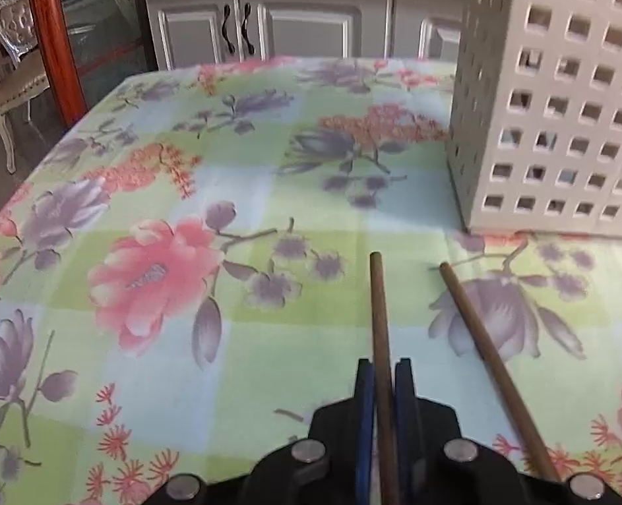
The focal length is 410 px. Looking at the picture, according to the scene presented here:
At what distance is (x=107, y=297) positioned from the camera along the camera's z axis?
7.40 inches

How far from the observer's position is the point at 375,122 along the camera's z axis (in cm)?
28.7

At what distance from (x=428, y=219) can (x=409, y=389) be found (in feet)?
0.42

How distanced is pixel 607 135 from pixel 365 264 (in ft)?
0.42

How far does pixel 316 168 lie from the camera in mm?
248

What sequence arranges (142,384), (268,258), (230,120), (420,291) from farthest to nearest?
1. (230,120)
2. (268,258)
3. (420,291)
4. (142,384)

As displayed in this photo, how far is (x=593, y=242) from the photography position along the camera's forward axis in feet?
0.61

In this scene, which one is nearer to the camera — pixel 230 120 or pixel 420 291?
pixel 420 291

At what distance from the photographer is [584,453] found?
0.11 meters

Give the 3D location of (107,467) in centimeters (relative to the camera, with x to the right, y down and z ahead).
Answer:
(-8.3, 8.0, 12.8)

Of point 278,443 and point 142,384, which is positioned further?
point 142,384

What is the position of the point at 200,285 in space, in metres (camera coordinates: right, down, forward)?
(-0.053, 0.015, 0.188)

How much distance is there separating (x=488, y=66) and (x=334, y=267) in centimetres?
11.3

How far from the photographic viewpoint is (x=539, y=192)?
0.17 metres

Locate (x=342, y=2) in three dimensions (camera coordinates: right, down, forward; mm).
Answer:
(40, -483, 681)

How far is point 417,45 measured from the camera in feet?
2.17

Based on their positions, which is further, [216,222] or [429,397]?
[216,222]

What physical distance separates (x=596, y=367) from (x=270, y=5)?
89.2 cm

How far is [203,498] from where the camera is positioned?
0.07 metres

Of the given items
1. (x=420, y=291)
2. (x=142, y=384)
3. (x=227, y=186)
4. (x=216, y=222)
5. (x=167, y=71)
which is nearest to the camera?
(x=142, y=384)

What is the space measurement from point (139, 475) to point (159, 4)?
1174mm

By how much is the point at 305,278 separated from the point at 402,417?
104 mm

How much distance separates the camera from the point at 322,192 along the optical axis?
23.0 centimetres
